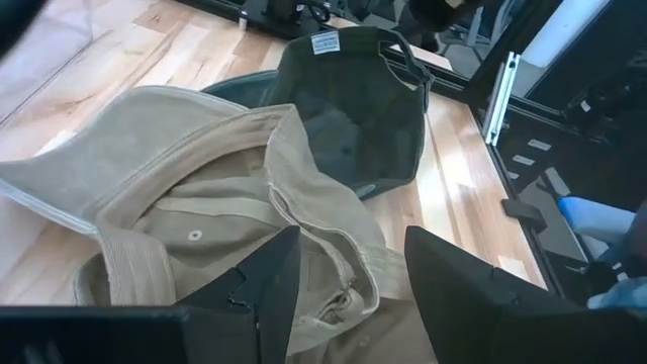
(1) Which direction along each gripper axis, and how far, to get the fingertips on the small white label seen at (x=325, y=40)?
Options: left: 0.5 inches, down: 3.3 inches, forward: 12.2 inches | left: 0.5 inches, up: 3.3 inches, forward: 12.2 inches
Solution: left: 0.5 inches, up: 3.3 inches, forward: 12.2 inches
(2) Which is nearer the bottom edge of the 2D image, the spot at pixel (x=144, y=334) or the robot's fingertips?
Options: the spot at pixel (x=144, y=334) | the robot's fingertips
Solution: the spot at pixel (x=144, y=334)
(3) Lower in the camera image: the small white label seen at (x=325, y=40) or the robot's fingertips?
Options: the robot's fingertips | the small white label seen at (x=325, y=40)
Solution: the robot's fingertips
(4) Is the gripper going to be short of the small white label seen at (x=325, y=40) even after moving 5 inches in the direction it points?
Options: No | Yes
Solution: Yes
